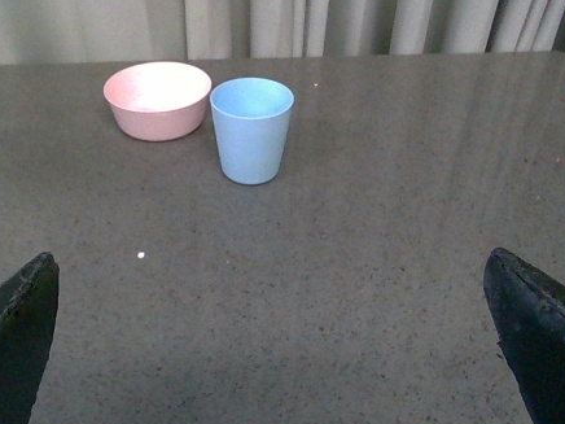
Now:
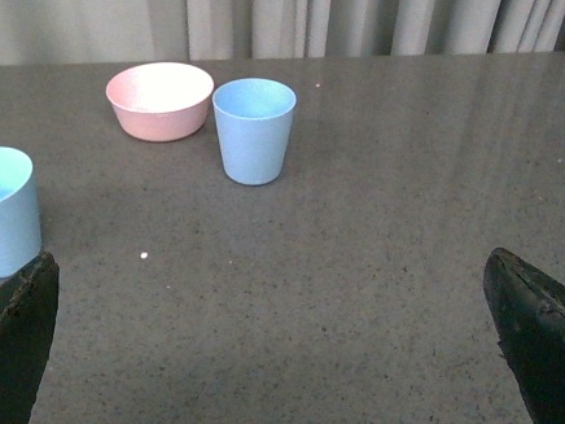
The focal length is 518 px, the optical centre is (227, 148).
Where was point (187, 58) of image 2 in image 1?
[184, 58]
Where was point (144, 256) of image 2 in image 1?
[141, 255]
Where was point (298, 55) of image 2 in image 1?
[296, 54]
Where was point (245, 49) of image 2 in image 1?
[243, 49]
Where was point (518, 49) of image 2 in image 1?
[517, 48]
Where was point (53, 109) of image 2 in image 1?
[51, 109]
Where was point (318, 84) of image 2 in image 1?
[316, 84]
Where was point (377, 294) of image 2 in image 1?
[375, 294]
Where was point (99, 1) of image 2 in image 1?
[96, 1]
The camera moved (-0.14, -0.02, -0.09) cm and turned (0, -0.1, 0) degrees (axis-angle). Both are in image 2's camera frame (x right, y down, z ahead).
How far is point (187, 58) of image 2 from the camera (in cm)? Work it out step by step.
In image 1: (184, 58)
Lens distortion: small
Without the rotation = (184, 58) rotated by (0, 0.1, 0) degrees = (185, 58)
Disparity in x = 185 − 187 = -2 px, too small to triangulate
Depth by eye ≈ 76.1 cm
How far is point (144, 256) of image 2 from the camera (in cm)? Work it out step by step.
In image 1: (141, 255)
Lens distortion: small
Without the rotation = (141, 255) rotated by (0, 0.1, 0) degrees = (142, 255)
Disparity in x = 142 − 144 = -2 px, too small to triangulate
Depth by eye ≈ 42.3 cm
